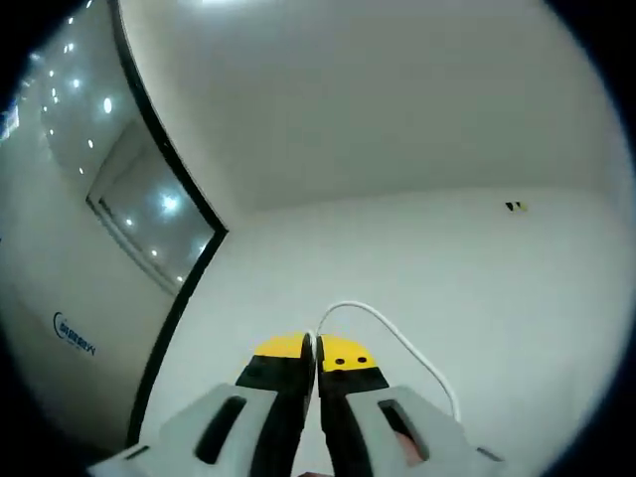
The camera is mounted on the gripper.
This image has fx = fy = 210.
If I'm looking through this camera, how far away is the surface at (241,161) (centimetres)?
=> It's roughly 100.3 cm from the lens.
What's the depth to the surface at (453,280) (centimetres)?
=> Roughly 61.0 cm from the viewpoint.
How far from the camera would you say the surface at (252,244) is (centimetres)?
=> The surface at (252,244) sits about 108.8 cm away.
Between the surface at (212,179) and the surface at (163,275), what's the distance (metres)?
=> 0.610 m
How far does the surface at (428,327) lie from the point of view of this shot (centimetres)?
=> About 53.4 cm.
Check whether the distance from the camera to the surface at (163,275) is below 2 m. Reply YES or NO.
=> YES
